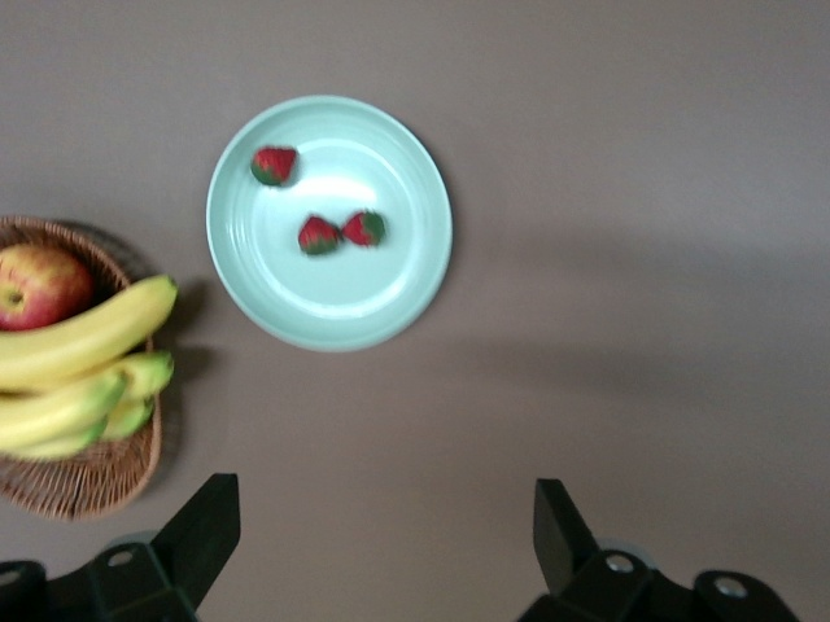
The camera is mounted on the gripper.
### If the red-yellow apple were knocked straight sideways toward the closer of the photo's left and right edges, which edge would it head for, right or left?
Left

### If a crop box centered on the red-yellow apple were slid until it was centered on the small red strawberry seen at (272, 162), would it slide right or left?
Right

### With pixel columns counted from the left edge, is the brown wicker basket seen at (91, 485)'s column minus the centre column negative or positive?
Negative

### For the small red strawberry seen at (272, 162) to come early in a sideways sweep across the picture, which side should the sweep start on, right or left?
Left

